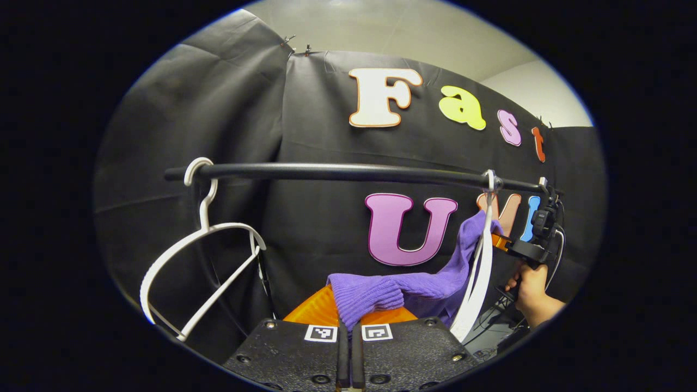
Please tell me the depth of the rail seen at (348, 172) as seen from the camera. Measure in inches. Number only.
5.9
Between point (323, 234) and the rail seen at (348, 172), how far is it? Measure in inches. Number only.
15.6
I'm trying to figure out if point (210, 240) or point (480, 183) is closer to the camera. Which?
point (480, 183)
